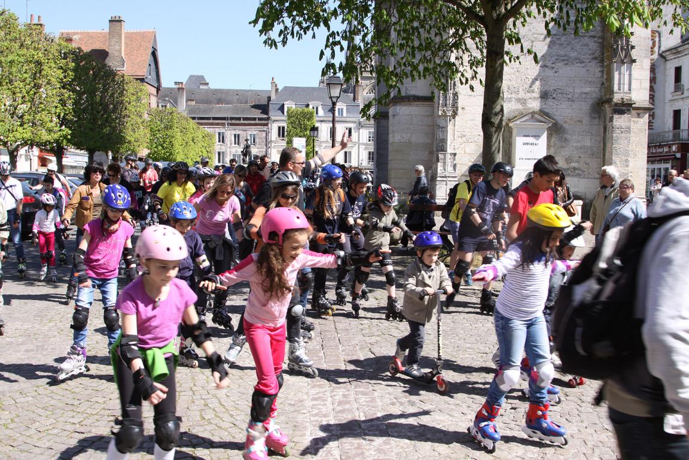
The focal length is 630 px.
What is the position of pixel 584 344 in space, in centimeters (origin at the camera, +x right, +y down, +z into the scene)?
(94, 45, 247)

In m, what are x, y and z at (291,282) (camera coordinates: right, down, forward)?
(-0.38, 0.38, 4.52)

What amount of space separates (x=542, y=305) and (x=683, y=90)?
178 feet

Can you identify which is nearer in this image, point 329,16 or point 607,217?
point 607,217

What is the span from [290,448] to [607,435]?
2.35 meters

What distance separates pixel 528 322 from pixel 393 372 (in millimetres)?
1738

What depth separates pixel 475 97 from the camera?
2081 centimetres

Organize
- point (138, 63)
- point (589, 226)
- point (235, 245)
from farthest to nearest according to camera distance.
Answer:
point (138, 63) → point (235, 245) → point (589, 226)

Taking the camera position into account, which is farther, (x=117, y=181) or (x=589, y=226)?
(x=117, y=181)

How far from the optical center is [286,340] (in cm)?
708

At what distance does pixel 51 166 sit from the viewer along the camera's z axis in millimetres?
13438

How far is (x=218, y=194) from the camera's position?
7.69m

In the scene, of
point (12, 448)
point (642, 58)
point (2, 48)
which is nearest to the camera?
point (12, 448)

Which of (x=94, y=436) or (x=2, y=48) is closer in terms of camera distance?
(x=94, y=436)

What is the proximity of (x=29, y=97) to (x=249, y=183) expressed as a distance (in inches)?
894

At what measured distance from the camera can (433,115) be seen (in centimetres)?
2167

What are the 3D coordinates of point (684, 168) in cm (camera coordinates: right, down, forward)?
(2593, -468, 4803)

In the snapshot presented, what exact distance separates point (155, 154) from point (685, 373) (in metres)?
62.4

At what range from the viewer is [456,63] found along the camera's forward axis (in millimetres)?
20141

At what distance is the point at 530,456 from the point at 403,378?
1803 mm

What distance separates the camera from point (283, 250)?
4270 mm

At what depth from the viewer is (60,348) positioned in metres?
6.89

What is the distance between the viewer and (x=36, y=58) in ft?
98.5
